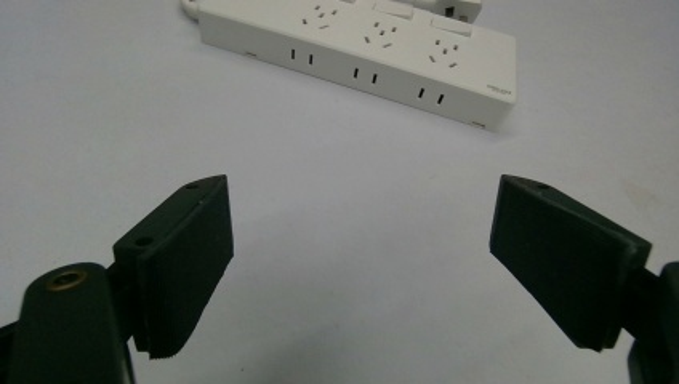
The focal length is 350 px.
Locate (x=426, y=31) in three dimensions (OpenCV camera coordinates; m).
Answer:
(0.061, -0.114, 0.244)

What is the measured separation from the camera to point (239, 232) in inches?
6.31

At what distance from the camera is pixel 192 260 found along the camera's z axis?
8.1 cm

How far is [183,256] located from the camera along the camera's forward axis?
3.01 inches

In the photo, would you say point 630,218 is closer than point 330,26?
Yes

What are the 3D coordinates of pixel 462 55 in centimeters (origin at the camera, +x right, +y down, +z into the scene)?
(8.1, -9.1, 23.0)

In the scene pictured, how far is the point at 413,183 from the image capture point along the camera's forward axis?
0.19 meters

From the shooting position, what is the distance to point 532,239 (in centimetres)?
9.0

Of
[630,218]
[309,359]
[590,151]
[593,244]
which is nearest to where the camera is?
[593,244]

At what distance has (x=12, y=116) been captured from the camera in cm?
18.5

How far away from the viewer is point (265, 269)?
15.1 centimetres

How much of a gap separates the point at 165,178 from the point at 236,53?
4.51 inches

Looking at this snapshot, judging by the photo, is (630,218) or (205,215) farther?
(630,218)

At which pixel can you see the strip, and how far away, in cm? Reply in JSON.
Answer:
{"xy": [361, 55], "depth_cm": 21.7}

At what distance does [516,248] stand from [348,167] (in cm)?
11.0

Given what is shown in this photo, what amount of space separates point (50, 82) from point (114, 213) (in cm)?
11.1

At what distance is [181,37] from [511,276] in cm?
25.9

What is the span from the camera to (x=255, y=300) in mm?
143
